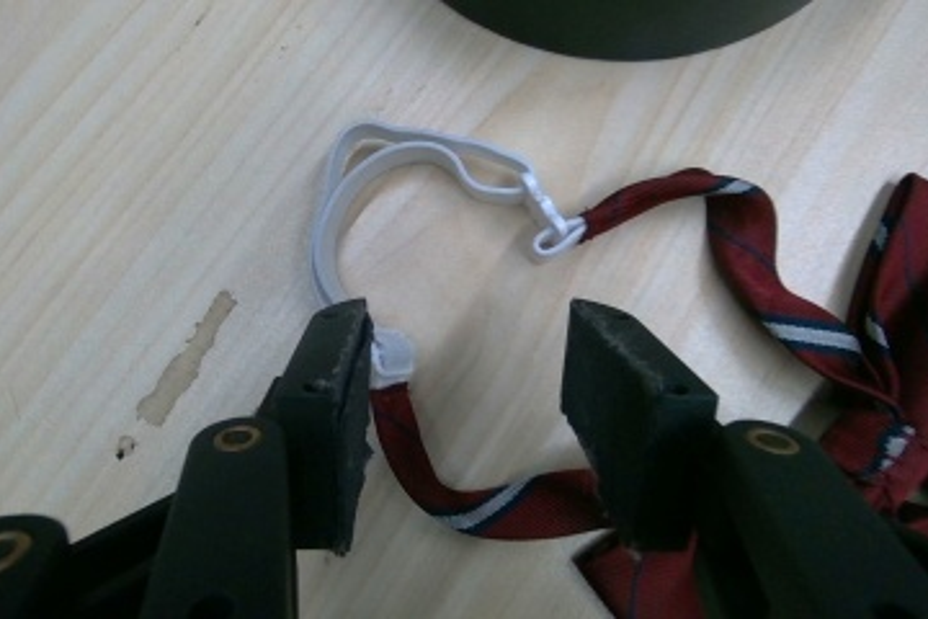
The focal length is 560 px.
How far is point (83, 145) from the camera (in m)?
0.155
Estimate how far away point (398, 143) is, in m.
0.145
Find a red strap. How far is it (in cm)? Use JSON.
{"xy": [478, 501], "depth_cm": 13.2}
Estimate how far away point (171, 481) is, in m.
0.141
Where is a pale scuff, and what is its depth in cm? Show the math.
Location: (184, 359)
Edges: (144, 421), (234, 299)
Span in pixels = √((234 - 144)² + (421 - 299)²) = 152 px
True span ≈ 3.9 cm
Distance from the camera = focal length · true span / span in pixels = 560 · 3.9 / 152 = 14.4 cm
